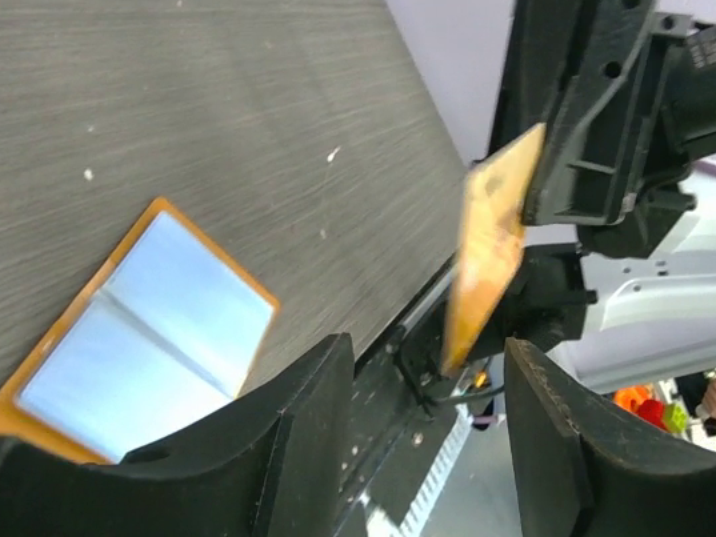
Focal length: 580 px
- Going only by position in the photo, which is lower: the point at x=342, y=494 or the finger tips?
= the point at x=342, y=494
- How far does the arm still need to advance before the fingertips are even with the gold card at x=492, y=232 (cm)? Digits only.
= 4.4
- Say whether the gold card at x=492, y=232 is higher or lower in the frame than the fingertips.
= higher
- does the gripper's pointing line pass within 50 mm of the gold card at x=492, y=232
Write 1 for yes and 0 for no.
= 1
